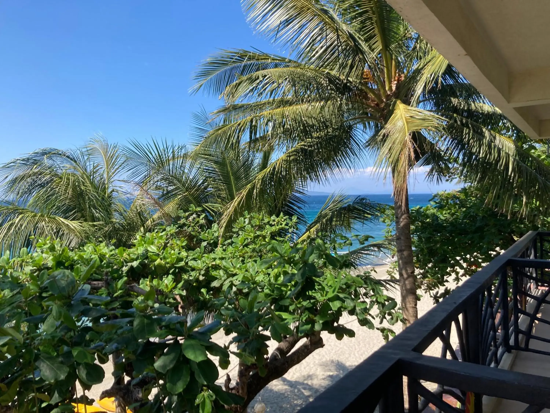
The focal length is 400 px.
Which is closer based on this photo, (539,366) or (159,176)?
(539,366)

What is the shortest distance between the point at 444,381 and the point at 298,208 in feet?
26.7

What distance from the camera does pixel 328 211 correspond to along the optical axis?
319 inches

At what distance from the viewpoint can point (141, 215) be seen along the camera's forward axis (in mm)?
9930

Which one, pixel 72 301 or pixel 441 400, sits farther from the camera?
pixel 72 301

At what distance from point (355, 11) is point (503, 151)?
10.0 feet

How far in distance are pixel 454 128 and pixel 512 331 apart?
153 inches

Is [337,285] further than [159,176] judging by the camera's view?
No

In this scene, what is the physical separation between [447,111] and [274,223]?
14.1ft

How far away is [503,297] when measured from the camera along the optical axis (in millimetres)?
2521

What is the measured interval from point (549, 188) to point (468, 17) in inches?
168

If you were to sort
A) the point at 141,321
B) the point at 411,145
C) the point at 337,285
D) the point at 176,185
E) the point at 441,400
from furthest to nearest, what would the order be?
the point at 176,185, the point at 411,145, the point at 337,285, the point at 141,321, the point at 441,400

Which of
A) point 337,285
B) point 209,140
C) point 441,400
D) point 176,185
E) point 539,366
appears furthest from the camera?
point 176,185

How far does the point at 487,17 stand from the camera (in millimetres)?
2139

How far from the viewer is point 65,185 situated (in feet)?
30.3

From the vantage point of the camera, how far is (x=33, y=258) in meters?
3.47

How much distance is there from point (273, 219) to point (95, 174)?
7017 mm

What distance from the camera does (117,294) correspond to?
6.43 feet

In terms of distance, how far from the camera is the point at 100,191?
10070 mm

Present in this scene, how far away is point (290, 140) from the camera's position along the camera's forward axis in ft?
23.4

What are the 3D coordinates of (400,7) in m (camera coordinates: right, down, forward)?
(0.47, -0.75, 1.53)

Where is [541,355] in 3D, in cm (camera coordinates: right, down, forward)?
(200, 112, 304)

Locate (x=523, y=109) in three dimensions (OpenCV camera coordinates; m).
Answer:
(2.20, -0.86, 3.58)
